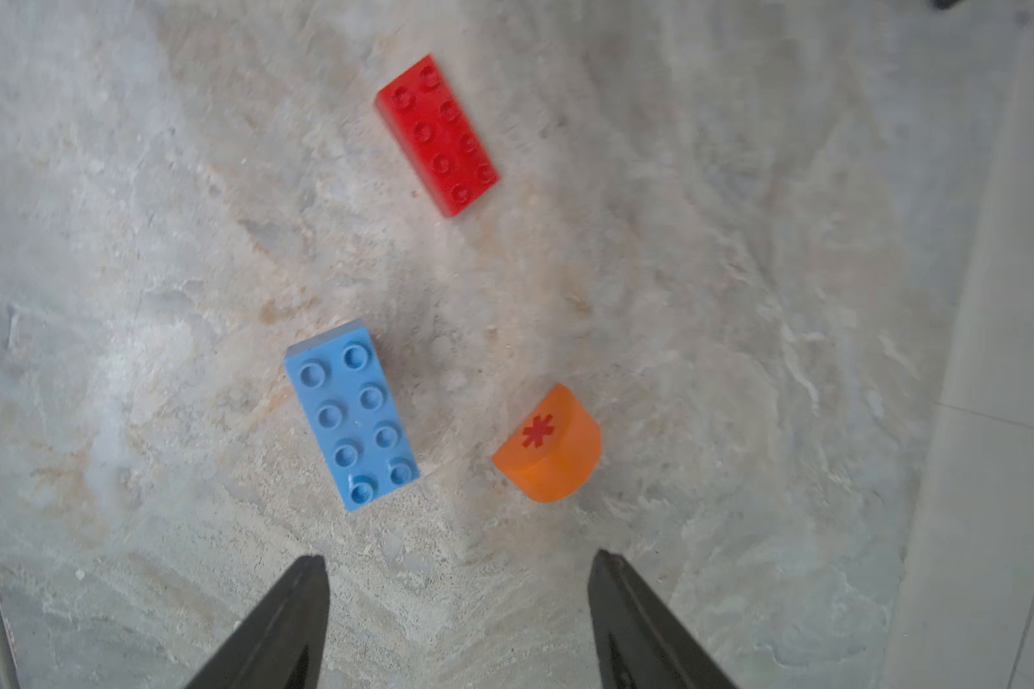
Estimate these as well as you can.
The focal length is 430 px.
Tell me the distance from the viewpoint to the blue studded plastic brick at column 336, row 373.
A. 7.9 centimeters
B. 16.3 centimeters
B.
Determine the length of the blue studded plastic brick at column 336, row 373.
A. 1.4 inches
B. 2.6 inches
B.
